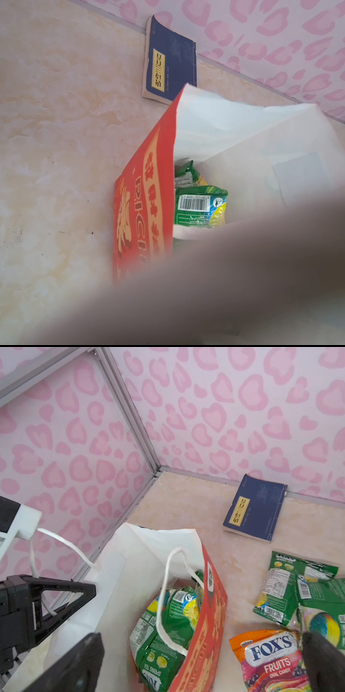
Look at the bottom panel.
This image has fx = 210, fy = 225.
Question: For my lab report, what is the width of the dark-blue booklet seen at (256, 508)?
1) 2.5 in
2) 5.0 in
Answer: 2

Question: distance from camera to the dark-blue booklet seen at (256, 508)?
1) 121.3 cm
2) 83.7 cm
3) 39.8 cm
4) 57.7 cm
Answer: 4

